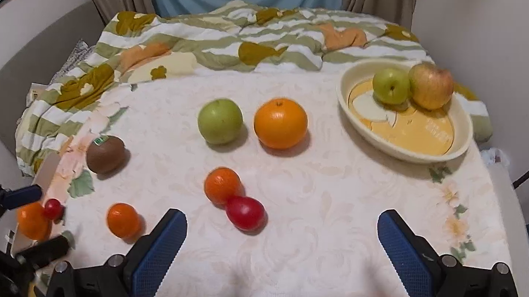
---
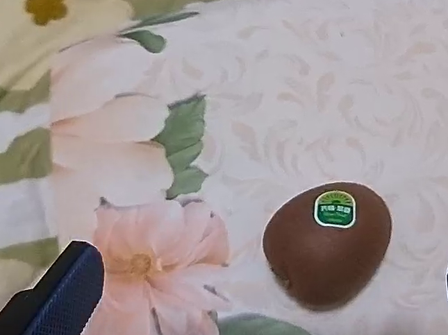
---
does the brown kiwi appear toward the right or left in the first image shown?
left

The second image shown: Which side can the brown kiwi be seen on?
right

